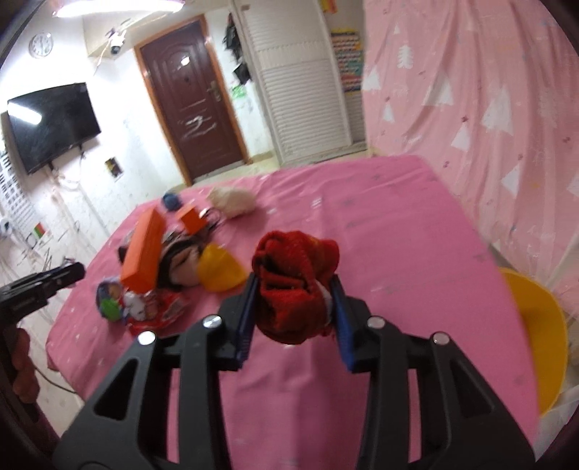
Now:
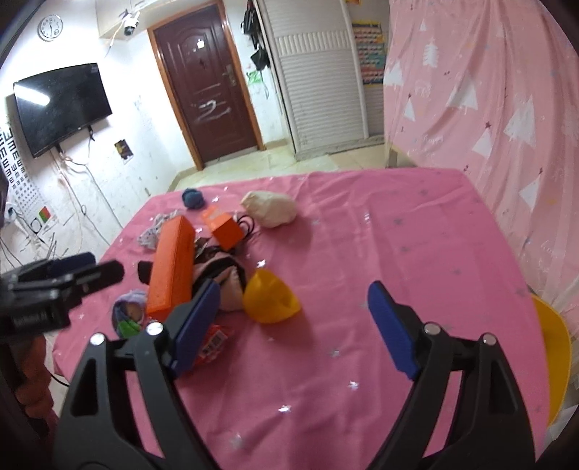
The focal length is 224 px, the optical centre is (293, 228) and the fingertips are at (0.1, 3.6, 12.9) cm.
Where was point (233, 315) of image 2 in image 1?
[193, 288]
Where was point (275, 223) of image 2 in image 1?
[234, 212]
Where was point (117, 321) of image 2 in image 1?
[100, 300]
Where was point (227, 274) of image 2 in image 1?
[188, 253]
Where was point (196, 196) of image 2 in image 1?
[173, 199]
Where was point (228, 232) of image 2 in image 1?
[192, 220]
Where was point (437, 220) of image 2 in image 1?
[388, 198]
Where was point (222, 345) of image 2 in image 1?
[181, 311]
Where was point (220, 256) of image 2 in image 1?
[182, 238]
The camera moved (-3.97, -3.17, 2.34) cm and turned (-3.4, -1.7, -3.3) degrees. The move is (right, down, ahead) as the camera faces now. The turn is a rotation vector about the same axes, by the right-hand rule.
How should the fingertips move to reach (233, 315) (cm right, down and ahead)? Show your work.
In image 1: (193, 288)
Lens distortion: large, but it has little effect on this depth
Without the rotation = (193, 288) rotated by (3.4, 1.7, 3.3) degrees = (199, 268)
Shift in y = 268 - 315 = -47 px
Pixels from centre = 268 - 228 = 40 px
Depth = (focal length × move down - pixels from centre × move ahead) / shift = (224 × (-3.17) - 40 × 2.34) / (-47) = (-710.08 - 93.6) / (-47) = -803.68 / (-47) = 17.1 cm
Right of the camera ≈ -5.0 cm
Down from the camera ≈ 7.3 cm
Offset = (right, down, depth) - fingertips = (-5.0, 7.3, 17.1) - (0.1, 3.6, 12.9) = (-5.1, 3.7, 4.2) cm
Between the fingers? no
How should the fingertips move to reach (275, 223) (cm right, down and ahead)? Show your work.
In image 1: (234, 212)
Lens distortion: small
Without the rotation = (234, 212) rotated by (3.4, 1.7, 3.3) degrees = (242, 196)
Shift in x = 242 - 275 = -33 px
Pixels from centre = 242 - 293 = -51 px
Depth = (focal length × move right - pixels from centre × move ahead) / shift = (224 × (-3.97) - (-51) × 2.34) / (-33) = (-889.28 - (-119.34)) / (-33) = -769.94 / (-33) = 23.3 cm
Right of the camera = (x - centre x) × depth / focal length = (275 - 293) × 23.3 / 224 = -1.9 cm
Down from the camera = (y - centre y) × depth / focal length = (223 - 228) × 23.3 / 224 = -0.5 cm
Offset = (right, down, depth) - fingertips = (-1.9, -0.5, 23.3) - (0.1, 3.6, 12.9) = (-2.0, -4.1, 10.4) cm
Between the fingers? no
